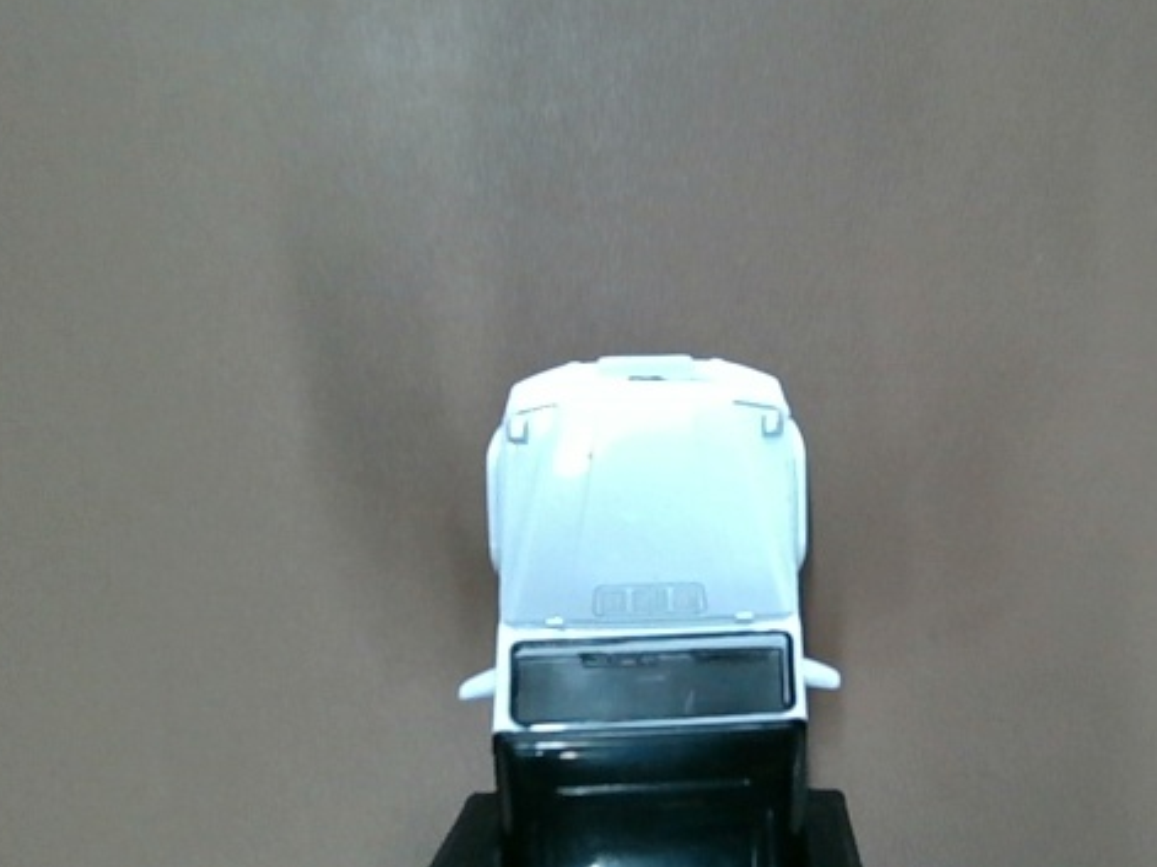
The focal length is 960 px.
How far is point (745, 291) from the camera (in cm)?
17.2
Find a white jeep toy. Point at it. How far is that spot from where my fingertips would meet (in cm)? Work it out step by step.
Where the fingertips would meet: at (657, 842), depth ≈ 16.4 cm
White jeep toy: at (647, 546), depth ≈ 14.6 cm
Forward = object depth − fingertip depth = 14.6 − 16.4 = -1.8 cm
Right of the fingertips ≈ 0.0 cm
Down from the fingertips ≈ -5.2 cm
Straight-line distance = √(forward² + right² + down²) = √((-1.8)² + 0.0² + (-5.2)²) = 5.5 cm
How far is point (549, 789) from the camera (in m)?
0.13
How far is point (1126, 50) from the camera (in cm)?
17.2
